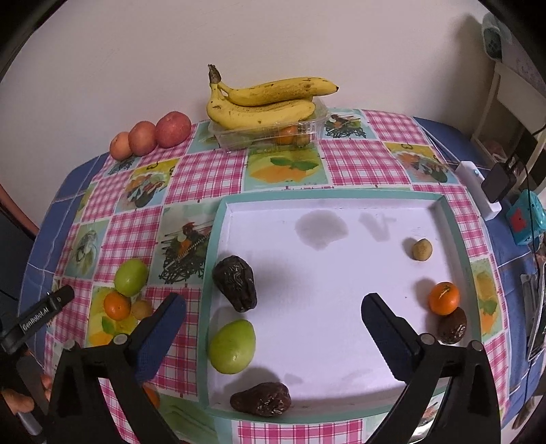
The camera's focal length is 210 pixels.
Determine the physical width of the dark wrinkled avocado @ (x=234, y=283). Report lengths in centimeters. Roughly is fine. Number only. 4
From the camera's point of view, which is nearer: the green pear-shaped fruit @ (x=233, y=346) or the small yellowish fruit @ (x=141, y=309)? green pear-shaped fruit
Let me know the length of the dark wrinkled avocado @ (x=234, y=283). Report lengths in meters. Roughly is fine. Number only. 0.05
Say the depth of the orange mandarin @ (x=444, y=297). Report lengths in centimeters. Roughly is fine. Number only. 15
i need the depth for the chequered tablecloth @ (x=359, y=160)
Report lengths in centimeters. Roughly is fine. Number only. 28
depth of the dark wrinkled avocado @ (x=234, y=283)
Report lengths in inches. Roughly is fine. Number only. 7
